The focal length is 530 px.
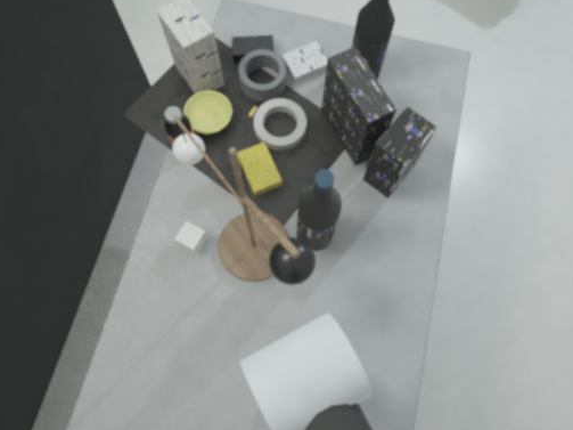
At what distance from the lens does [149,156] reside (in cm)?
185.0

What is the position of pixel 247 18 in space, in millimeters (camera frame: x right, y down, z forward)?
(-93, -469, 1251)

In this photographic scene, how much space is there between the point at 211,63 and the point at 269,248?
1.317 feet

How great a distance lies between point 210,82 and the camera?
1152 mm

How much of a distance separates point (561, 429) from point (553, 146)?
954 millimetres

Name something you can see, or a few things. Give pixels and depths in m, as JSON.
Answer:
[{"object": "box", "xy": [355, 104], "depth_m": 0.958}, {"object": "block", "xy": [191, 237], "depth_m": 1.039}]

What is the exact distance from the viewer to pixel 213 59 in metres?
1.090

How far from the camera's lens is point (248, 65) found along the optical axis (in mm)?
1175

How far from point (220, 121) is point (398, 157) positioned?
0.421 m

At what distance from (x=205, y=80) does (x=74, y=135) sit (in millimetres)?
469

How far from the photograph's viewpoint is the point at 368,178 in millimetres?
1096

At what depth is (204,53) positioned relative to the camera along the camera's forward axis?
1.053 m

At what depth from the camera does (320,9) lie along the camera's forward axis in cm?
204.7

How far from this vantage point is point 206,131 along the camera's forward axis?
1121 mm

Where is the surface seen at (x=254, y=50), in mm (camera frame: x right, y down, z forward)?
(-71, -366, 1166)

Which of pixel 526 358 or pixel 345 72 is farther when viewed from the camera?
pixel 526 358
